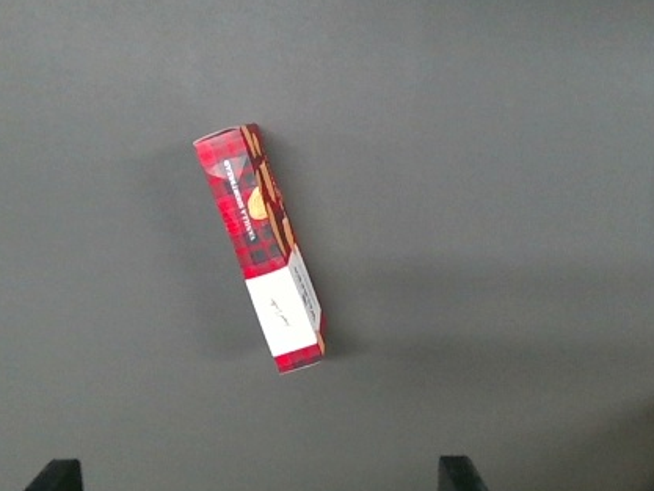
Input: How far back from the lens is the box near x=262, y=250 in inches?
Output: about 19.9 inches
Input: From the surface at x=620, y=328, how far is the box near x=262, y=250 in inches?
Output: about 15.0 inches
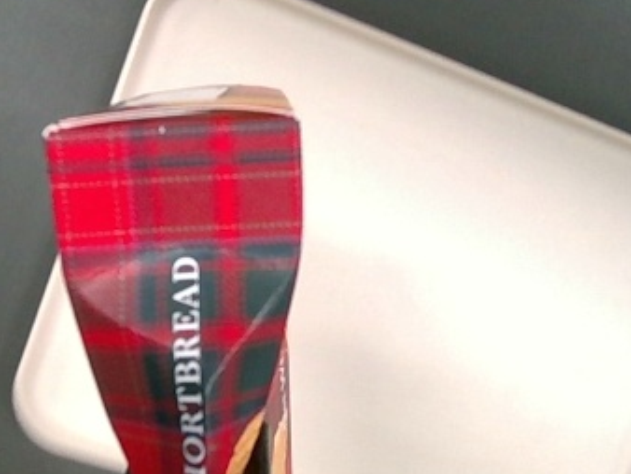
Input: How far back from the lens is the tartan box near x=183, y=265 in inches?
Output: about 4.8 inches
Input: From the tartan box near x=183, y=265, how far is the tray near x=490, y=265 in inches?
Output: about 12.9 inches
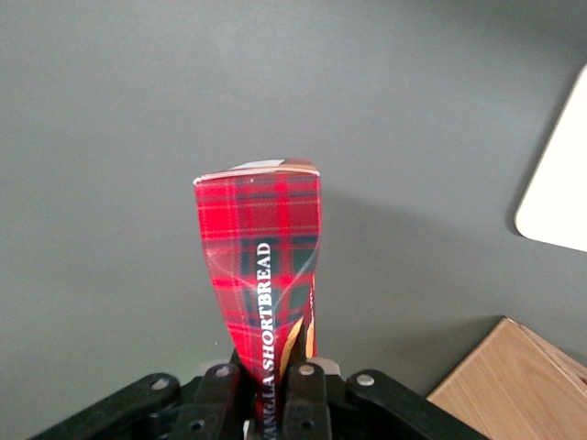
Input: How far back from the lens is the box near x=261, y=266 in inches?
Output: about 5.0 inches
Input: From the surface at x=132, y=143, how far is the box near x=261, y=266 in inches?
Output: about 18.6 inches
